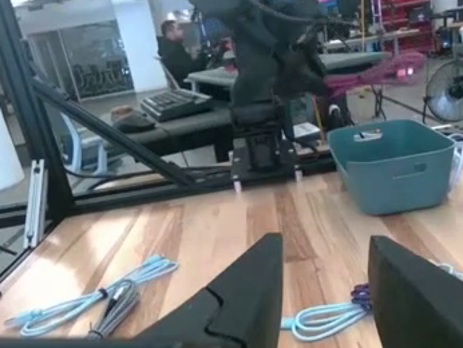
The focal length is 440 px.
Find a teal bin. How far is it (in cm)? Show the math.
Location: (411, 169)
Edge pixels: (341, 174), (451, 158)
Apparent size = √((451 - 341)² + (174 - 158)²) = 111 px
Real size ≈ 13.7 cm
Depth = focal length · real size / apparent size = 440 · 13.7 / 111 = 54.3 cm
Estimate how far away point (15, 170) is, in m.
3.71
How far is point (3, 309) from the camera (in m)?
0.49
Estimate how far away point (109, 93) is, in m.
4.37
